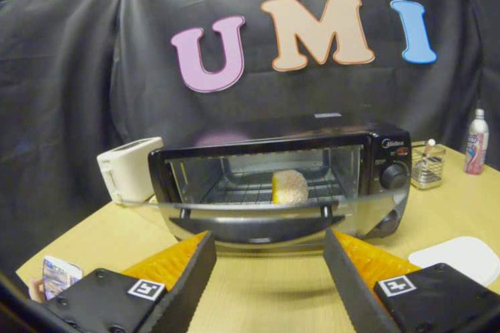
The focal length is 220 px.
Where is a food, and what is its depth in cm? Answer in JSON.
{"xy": [290, 187], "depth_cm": 27.6}
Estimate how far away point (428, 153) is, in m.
0.378
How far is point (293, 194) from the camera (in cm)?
27.1
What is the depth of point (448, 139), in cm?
65.6
